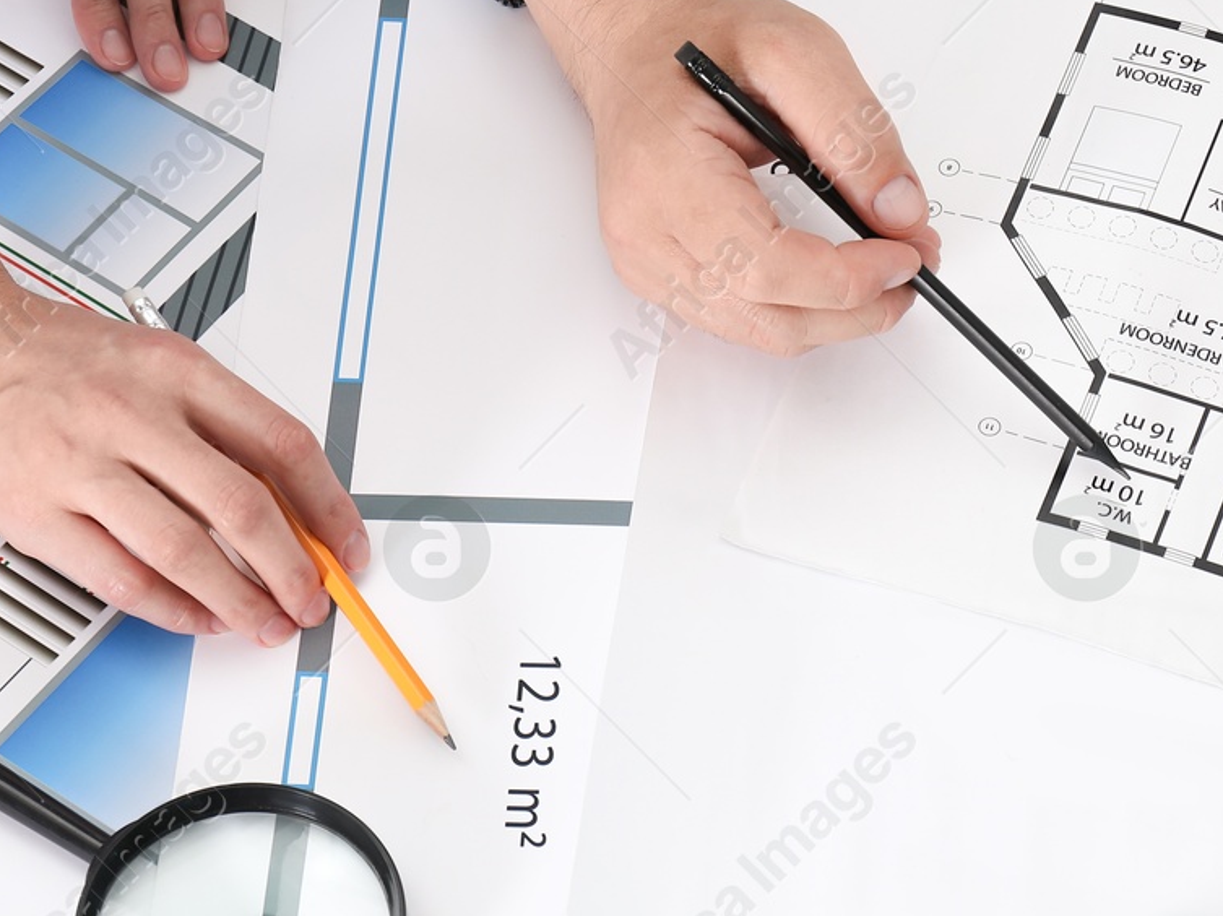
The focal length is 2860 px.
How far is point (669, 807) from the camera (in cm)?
78.8
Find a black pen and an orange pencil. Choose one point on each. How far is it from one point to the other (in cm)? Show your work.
Black pen: pixel (923, 280), depth ≈ 85.6 cm
Orange pencil: pixel (335, 578), depth ≈ 81.9 cm
Gap in the image plane ≈ 19.0 cm
Depth gap = 85.6 − 81.9 = 3.7 cm
Total distance = √(gap in the image plane² + depth gap²) = √(19.0² + 3.7²) = 19.4 cm
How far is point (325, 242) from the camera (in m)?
0.888
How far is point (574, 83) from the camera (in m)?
0.925
